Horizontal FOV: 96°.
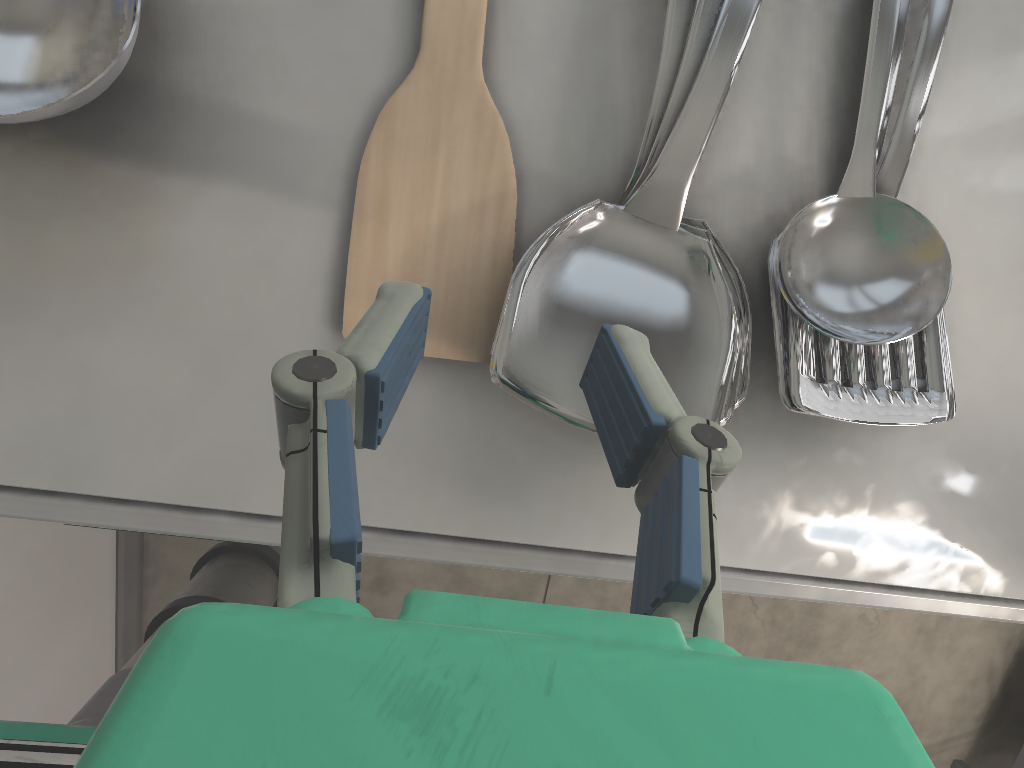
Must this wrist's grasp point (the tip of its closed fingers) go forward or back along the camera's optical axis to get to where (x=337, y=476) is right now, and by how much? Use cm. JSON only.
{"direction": "back", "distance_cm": 5.6}

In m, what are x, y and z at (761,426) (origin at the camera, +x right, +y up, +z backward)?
(0.130, -0.022, -0.242)

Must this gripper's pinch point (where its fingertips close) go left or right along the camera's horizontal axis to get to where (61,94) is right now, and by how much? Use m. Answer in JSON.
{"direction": "left", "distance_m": 0.165}

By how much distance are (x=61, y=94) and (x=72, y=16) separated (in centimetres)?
3.3

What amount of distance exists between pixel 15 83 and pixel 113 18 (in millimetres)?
43

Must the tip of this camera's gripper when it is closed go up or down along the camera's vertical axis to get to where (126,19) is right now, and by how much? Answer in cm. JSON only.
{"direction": "up", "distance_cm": 12.5}

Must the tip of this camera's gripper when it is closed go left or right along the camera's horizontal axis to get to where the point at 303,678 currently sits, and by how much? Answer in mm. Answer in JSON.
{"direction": "left", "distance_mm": 16}

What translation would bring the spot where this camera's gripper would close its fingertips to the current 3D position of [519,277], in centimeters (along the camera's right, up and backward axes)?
(0.3, 3.5, -5.6)

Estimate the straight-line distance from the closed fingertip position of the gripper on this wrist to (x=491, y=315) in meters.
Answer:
0.09

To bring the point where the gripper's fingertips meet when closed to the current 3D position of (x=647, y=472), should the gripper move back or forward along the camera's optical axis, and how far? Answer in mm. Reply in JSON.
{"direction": "back", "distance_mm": 19}

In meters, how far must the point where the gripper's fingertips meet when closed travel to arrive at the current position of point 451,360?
0.10

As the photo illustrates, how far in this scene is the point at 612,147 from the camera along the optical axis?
20.5 cm

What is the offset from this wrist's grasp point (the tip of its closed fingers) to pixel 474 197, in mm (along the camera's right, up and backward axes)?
(-16, 73, -72)

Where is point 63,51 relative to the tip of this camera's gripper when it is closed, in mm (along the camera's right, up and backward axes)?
(-170, 119, -49)

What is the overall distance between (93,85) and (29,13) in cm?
6.5

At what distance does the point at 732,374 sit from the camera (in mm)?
199

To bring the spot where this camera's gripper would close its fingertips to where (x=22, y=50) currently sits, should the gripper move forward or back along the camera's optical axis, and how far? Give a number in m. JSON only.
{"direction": "forward", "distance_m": 0.046}

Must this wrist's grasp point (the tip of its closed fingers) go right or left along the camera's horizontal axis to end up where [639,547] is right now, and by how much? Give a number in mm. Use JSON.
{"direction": "right", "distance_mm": 27}

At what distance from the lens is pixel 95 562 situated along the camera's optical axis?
4.197 feet

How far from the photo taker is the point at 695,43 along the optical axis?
6.80 inches
